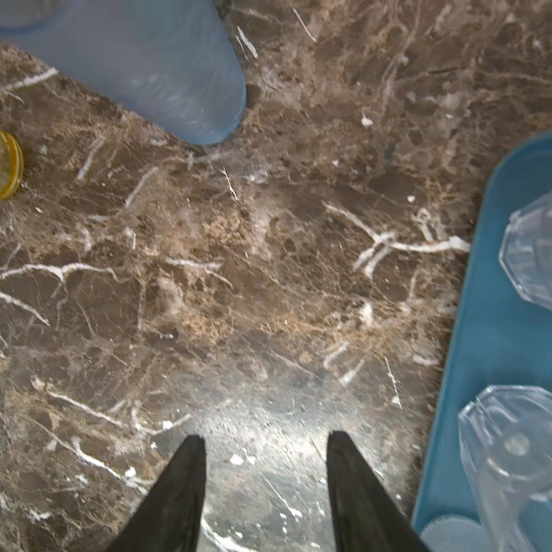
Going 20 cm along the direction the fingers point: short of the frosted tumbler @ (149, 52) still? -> No.
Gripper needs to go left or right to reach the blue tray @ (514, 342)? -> Right.
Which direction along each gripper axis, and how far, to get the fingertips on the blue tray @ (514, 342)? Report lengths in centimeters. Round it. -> Right: 15 cm / down: 3 cm / forward: 9 cm.
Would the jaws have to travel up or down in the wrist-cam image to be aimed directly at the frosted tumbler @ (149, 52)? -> Up.
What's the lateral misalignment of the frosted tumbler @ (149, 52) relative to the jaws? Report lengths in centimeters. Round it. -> Left: 5 cm.
